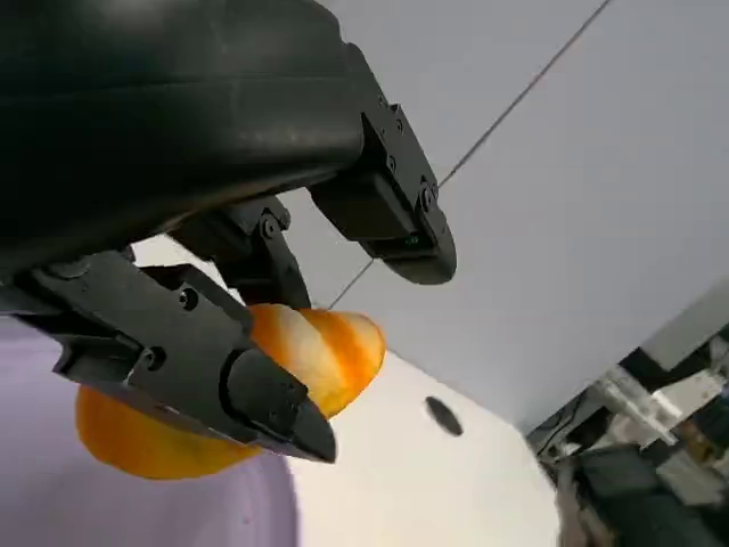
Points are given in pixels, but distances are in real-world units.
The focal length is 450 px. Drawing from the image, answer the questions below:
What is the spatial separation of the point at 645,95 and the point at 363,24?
25.1 cm

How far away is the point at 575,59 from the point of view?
37.0cm

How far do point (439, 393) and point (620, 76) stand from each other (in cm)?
36.8

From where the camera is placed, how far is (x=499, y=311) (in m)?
0.496

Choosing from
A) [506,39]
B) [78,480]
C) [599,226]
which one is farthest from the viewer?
[599,226]

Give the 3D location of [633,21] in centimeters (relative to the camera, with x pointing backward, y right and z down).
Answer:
(-35.8, 21.3, -20.6)

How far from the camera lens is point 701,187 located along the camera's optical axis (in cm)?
43.3

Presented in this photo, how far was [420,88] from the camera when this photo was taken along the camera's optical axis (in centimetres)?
37.4

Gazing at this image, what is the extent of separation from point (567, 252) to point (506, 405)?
0.706 ft

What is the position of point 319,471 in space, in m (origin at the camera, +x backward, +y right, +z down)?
(-0.308, -0.035, 0.135)

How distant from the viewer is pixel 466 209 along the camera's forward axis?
43.6cm

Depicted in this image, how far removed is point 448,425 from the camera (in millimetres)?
478

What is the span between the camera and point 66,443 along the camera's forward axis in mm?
213

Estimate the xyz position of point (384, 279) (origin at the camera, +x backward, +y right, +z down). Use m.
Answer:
(-0.471, 0.014, 0.005)

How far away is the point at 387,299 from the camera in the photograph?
0.482m

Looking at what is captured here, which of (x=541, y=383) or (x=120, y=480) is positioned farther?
(x=541, y=383)

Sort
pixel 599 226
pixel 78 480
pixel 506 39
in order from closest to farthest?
1. pixel 78 480
2. pixel 506 39
3. pixel 599 226

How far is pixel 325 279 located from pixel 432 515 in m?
0.250

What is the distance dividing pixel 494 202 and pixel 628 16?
0.593 feet

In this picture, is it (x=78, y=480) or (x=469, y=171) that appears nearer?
(x=78, y=480)

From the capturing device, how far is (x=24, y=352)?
233mm

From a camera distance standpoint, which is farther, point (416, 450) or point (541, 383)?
point (541, 383)

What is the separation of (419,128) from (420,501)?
309 millimetres
